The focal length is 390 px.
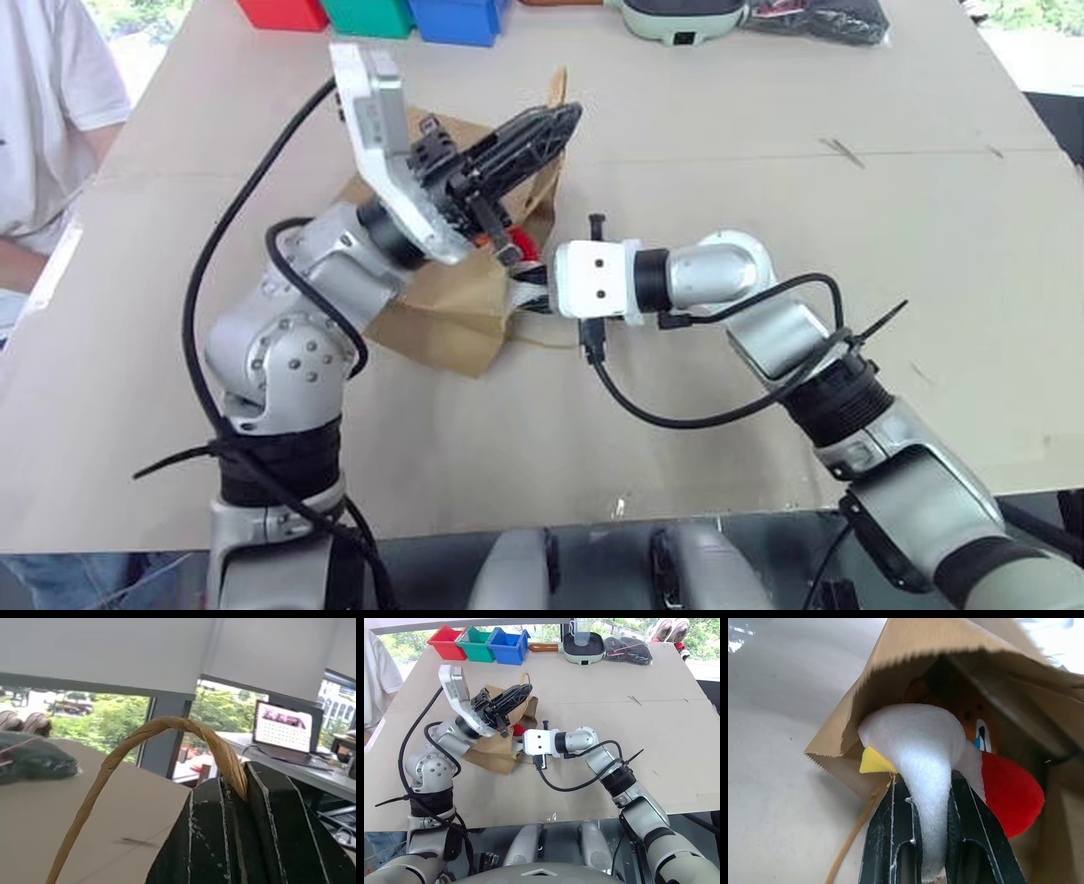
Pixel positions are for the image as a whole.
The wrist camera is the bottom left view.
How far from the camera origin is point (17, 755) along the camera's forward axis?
22.73 inches

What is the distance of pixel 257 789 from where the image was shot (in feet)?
0.249

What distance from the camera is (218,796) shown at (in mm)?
78

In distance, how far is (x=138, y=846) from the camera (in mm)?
477

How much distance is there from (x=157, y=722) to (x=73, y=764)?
568 mm

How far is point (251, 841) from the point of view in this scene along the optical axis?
0.218 feet

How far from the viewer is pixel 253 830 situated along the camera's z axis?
6.9 centimetres

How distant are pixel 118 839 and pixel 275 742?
50.34 inches

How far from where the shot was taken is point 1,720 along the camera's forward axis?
104.8 cm

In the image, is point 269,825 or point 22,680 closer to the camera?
point 269,825

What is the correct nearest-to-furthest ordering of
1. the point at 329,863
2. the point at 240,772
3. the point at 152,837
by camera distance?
the point at 329,863, the point at 240,772, the point at 152,837

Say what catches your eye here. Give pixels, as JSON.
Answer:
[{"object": "bag handle", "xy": [96, 790]}]

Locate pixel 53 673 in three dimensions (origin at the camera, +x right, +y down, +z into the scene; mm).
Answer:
(-303, -190, 973)

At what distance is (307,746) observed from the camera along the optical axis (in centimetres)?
172.1

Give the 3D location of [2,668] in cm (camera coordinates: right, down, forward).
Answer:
(-37.7, -17.8, 86.1)

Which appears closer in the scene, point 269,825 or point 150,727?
point 269,825
